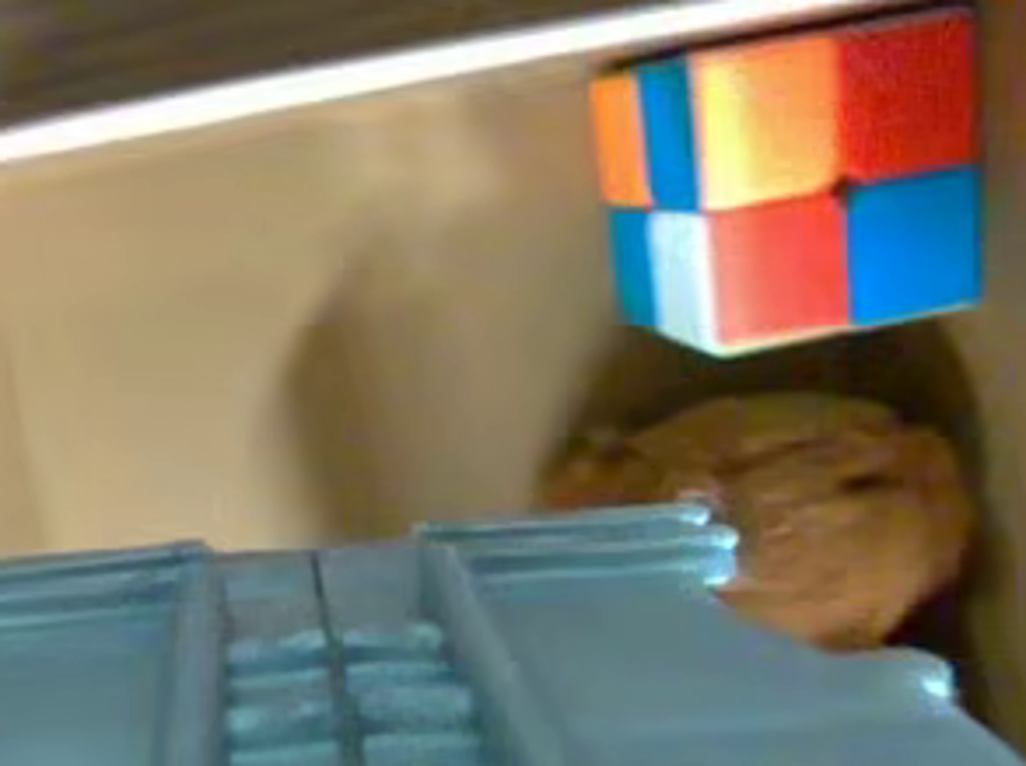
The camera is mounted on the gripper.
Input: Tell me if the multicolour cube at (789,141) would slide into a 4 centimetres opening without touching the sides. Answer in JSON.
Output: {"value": false}
